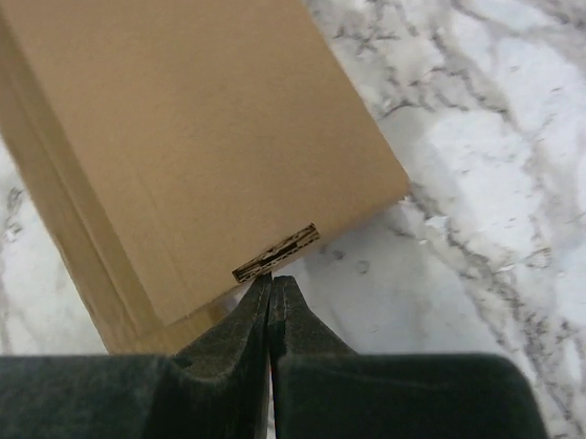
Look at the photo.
What is the depth value of the box seen at (186, 135)?
Options: 14.1 cm | 7.8 cm | 25.5 cm | 46.3 cm
14.1 cm
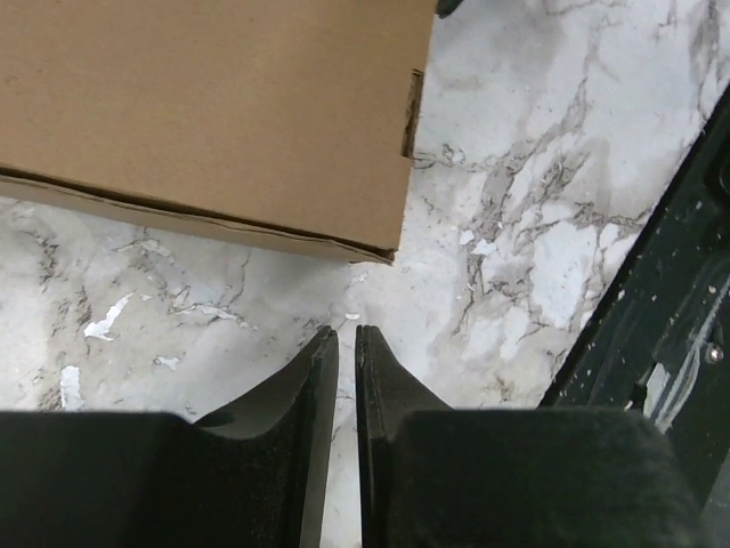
What is the depth value of the paper box seen at (207, 114)?
Options: 12.2 cm | 6.2 cm | 3.2 cm | 23.9 cm
12.2 cm
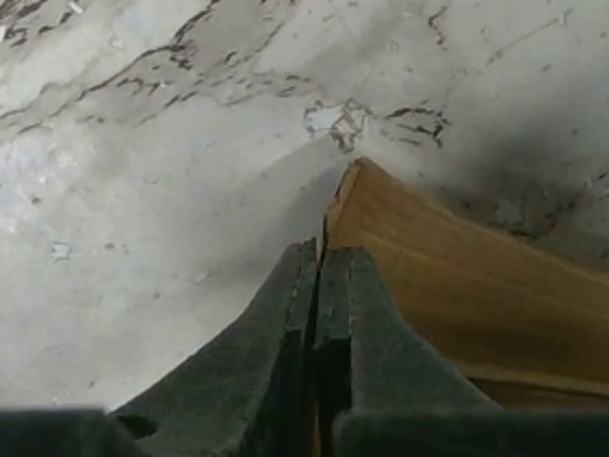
What is the depth value of the box seen at (577, 323)?
Options: 33.1 cm | 9.5 cm | 17.8 cm
17.8 cm
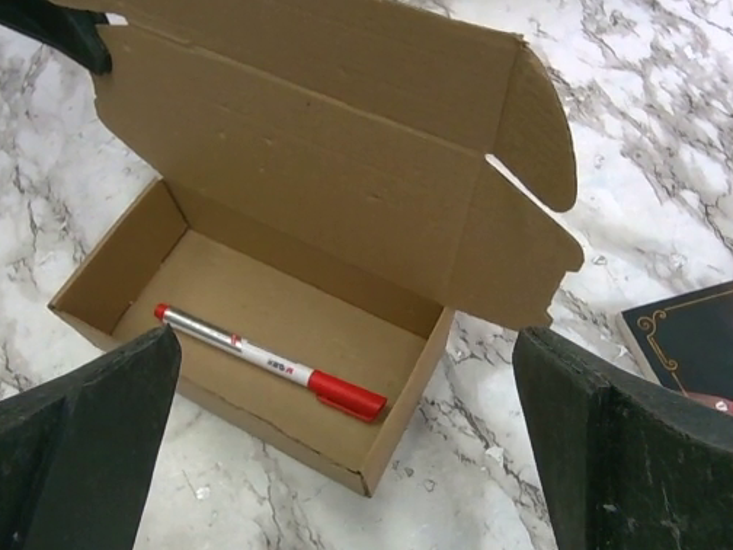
What is the depth value of the paper box seen at (295, 163)?
Options: 14.8 cm | 77.5 cm | 25.7 cm | 44.6 cm
25.7 cm
